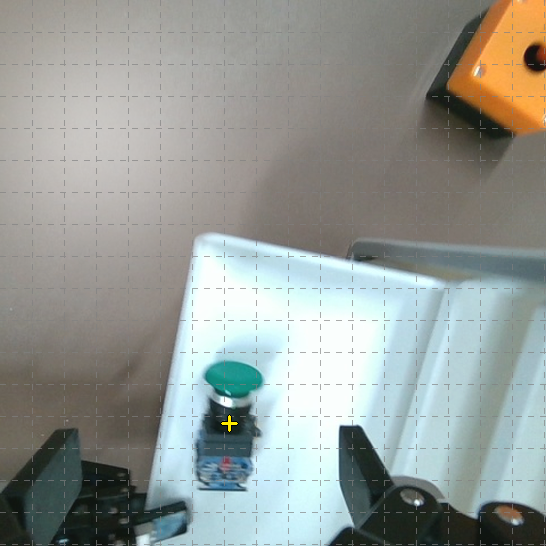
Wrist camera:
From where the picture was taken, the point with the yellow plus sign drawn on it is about 27.0 centimeters away.
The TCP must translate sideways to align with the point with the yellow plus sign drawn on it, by 0.6 centimeters right.
